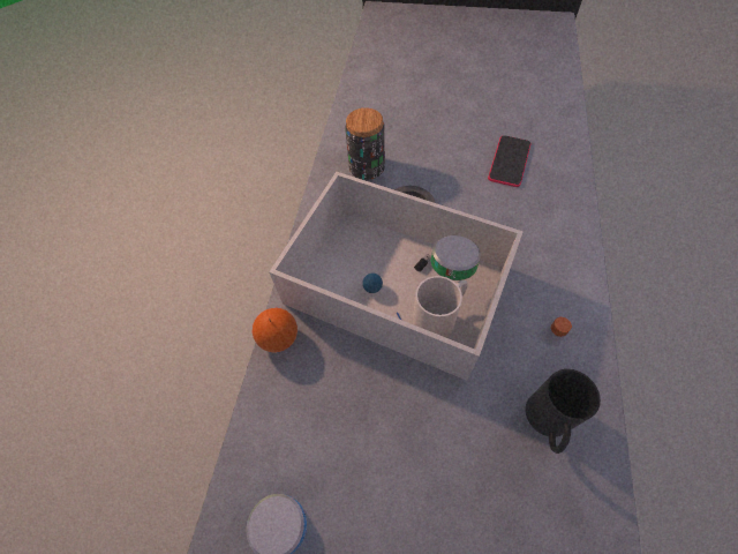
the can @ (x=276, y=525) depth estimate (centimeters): 64.1
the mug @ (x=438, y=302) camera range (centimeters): 83.5
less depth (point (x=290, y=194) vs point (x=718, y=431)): point (x=718, y=431)
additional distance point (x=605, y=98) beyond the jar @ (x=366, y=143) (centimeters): 130.3
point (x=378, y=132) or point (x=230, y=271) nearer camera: point (x=378, y=132)
